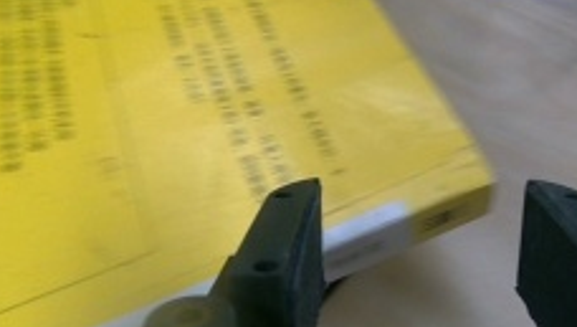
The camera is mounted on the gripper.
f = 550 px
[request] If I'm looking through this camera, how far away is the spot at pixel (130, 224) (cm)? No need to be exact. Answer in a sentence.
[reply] Seen from the camera, the spot at pixel (130, 224) lies at a depth of 11cm.
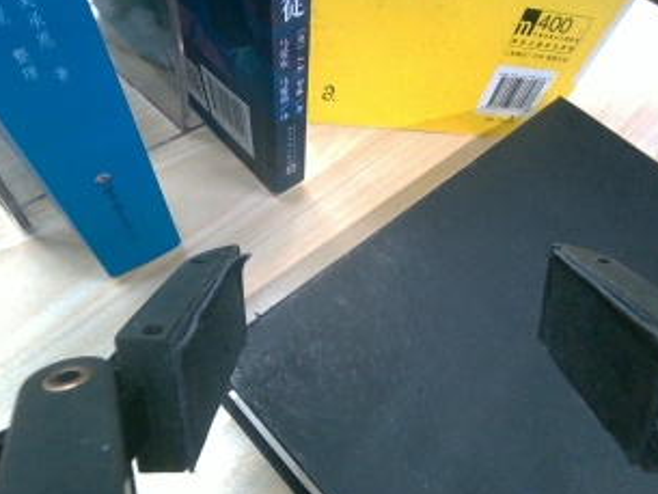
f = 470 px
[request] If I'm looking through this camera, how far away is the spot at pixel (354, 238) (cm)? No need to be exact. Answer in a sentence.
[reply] Seen from the camera, the spot at pixel (354, 238) lies at a depth of 21cm.
